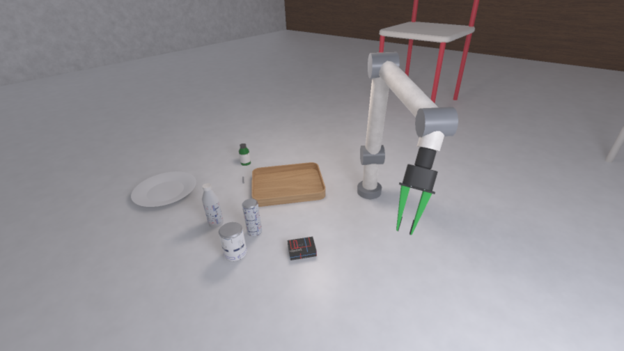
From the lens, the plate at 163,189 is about 1399mm away.
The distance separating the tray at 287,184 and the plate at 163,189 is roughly 541mm.
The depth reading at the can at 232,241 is 994mm.
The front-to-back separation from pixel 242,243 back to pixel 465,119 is 897mm.
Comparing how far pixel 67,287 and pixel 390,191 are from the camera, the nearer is pixel 67,287.
